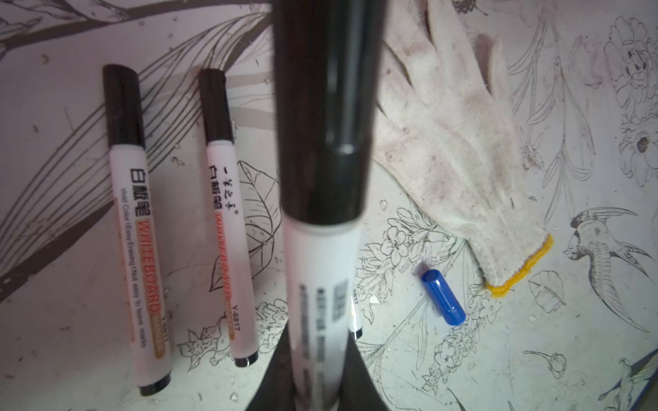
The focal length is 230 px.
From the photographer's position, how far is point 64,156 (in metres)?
0.105

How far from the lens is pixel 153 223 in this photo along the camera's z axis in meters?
0.108

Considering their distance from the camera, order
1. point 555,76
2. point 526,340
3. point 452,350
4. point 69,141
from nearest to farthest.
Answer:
point 69,141 < point 452,350 < point 526,340 < point 555,76

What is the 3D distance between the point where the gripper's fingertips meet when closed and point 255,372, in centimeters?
5.9

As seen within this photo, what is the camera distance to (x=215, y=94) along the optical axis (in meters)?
0.114

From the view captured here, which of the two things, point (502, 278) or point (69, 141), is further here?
point (502, 278)

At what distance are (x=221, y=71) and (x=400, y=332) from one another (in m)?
0.180

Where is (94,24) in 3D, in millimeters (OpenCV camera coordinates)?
(-107, -79, 110)

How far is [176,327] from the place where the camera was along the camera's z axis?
115 millimetres

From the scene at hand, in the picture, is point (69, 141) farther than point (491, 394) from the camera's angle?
No

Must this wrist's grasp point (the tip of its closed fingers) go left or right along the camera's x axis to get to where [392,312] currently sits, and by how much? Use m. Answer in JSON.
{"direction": "right", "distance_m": 0.049}

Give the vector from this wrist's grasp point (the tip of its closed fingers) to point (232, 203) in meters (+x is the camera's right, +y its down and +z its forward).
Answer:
(-0.042, -0.049, 0.018)

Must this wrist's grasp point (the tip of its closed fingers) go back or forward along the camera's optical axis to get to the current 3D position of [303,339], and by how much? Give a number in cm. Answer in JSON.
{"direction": "back", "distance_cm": 4.8}

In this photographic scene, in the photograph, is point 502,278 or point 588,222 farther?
point 588,222

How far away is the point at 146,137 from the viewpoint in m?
0.114

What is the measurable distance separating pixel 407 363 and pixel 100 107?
221 millimetres

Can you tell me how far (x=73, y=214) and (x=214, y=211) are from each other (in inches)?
2.33

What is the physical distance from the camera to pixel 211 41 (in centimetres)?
12.5

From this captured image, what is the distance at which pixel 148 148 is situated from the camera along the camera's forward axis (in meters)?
0.115

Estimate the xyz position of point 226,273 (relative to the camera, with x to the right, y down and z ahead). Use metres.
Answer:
(-0.044, 0.033, 0.112)

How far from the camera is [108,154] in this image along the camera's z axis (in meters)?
0.109

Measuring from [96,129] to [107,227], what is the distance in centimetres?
4.4

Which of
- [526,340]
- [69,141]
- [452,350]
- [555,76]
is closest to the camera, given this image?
[69,141]

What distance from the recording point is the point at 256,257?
128 millimetres

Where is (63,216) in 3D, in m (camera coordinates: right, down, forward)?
(-0.114, 0.007, 0.104)

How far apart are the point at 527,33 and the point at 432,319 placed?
0.790 feet

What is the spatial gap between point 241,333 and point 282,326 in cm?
2.6
